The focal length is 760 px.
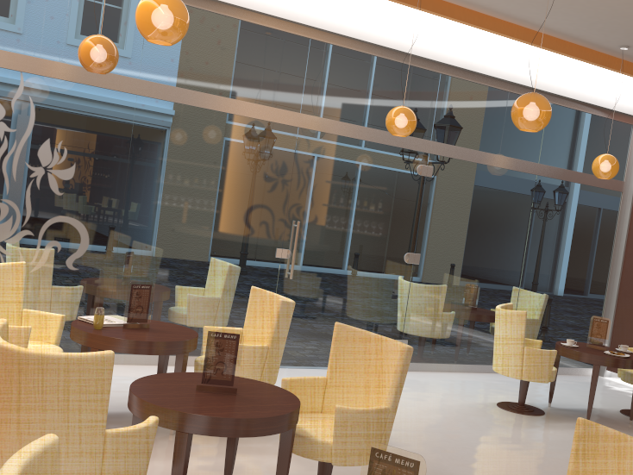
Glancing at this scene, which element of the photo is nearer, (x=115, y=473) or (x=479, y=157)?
(x=115, y=473)

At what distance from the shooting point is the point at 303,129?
7.87m

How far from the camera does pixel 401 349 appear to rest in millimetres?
4163

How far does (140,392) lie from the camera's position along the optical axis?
3792 mm

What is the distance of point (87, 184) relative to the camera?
6.98 metres

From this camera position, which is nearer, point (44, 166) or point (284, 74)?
point (44, 166)

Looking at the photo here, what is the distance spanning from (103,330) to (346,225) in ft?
11.5

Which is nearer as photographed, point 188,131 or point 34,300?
point 34,300

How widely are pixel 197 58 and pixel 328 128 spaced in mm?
1517

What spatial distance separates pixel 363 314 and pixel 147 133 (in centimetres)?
300

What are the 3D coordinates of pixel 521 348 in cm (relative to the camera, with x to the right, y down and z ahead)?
(196, 106, 719)

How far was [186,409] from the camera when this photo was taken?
361 cm

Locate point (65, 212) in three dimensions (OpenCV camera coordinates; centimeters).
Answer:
(-221, -22, 692)

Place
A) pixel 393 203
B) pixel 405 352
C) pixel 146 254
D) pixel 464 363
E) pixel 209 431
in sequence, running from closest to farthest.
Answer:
pixel 209 431 < pixel 405 352 < pixel 146 254 < pixel 393 203 < pixel 464 363

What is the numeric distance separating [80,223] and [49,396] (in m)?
4.14

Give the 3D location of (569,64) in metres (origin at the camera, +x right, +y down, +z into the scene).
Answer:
(3.08, -2.11, 9.21)

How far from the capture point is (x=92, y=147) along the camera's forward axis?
22.9 ft

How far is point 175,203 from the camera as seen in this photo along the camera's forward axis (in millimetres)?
7350

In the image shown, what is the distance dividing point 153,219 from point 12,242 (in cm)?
122

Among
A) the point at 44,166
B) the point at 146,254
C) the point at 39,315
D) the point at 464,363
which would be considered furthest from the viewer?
the point at 464,363

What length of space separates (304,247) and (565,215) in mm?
3682

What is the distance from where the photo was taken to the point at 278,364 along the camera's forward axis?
18.6 feet

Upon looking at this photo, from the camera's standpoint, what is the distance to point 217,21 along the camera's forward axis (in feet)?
24.2
